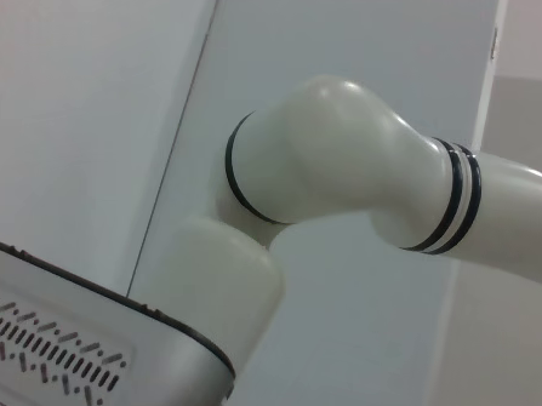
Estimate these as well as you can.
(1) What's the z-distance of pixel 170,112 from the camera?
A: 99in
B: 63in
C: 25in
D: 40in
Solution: D
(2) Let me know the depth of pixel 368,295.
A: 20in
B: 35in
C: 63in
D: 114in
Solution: B
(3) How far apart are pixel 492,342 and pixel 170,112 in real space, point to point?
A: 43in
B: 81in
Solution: A
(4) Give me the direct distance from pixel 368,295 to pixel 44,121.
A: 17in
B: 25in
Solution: A
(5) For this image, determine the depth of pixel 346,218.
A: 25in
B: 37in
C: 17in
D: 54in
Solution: B
